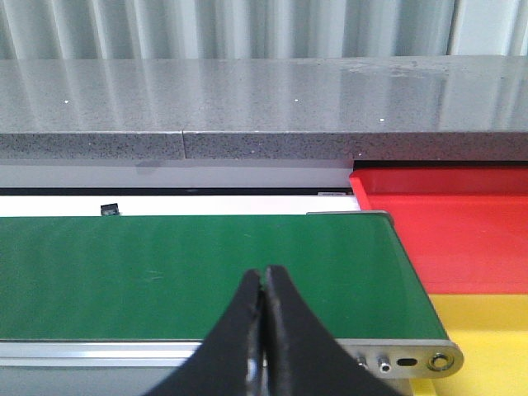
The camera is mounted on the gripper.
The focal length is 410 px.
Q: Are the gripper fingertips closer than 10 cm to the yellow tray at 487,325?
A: No
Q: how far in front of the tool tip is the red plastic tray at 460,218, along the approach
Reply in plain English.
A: Counting only the direction the gripper points, the red plastic tray at 460,218 is ahead of the jaw tips by 35.0 cm.
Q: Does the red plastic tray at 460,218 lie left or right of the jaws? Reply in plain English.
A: Measured against the claw, the red plastic tray at 460,218 lies right.
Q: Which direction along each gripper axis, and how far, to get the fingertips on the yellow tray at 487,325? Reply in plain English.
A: In the gripper's own frame, the offset from the fingertips to the yellow tray at 487,325 is 17.9 cm to the right, 15.0 cm down and 17.6 cm forward.
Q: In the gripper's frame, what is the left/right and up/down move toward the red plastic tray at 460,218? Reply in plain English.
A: The in-plane displacement from the gripper axis to the red plastic tray at 460,218 amounts to 23.3 cm to the right and 13.4 cm down.
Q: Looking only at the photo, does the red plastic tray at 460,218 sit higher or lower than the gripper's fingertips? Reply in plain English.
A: In the photo, the red plastic tray at 460,218 appears higher than the gripper's fingertips.
